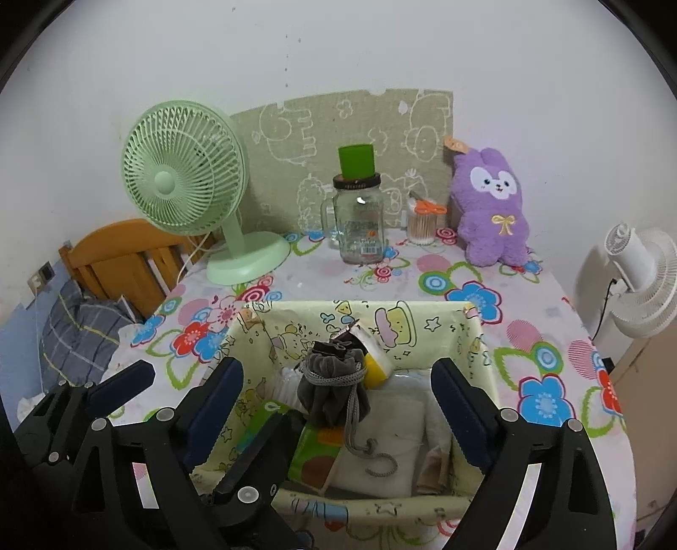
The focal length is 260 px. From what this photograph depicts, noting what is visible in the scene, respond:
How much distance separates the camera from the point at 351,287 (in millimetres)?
378

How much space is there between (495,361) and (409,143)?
1.282 feet

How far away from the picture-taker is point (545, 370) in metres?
0.213

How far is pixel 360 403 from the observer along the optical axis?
0.160 metres

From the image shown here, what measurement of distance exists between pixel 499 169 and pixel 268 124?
435 mm

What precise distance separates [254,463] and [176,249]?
70.3 centimetres

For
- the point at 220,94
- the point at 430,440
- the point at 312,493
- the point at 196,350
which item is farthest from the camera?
the point at 220,94

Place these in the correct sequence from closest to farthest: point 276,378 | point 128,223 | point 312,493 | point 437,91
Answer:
1. point 312,493
2. point 276,378
3. point 437,91
4. point 128,223

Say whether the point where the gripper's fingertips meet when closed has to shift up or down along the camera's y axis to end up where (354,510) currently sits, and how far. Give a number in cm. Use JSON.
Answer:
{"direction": "down", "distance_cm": 6.5}

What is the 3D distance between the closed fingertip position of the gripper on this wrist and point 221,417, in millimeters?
65

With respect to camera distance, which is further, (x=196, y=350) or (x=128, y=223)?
(x=128, y=223)

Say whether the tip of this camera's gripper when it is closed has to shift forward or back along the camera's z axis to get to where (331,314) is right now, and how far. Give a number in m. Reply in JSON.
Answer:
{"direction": "forward", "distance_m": 0.078}

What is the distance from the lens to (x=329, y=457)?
5.82 inches

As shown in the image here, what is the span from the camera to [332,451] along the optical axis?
0.496 feet

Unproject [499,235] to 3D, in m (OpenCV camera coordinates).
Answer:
(0.254, -0.084, 0.344)

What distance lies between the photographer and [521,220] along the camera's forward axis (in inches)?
13.45

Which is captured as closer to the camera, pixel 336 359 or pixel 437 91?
pixel 336 359

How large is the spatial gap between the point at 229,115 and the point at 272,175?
0.544 ft

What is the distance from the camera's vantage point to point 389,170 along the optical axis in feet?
1.484

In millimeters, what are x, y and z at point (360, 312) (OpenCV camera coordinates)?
(19, 18, 203)

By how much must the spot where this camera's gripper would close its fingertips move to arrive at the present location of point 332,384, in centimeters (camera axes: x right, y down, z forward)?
(-0.4, 2.3, 2.7)

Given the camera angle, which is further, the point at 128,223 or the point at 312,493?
the point at 128,223

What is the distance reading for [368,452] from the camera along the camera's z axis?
0.159 m

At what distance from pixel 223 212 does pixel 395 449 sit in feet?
1.159

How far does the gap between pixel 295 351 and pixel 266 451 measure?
16.4cm

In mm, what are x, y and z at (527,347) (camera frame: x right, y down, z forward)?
(225, 69, 243)

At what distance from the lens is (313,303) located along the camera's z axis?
20.8cm
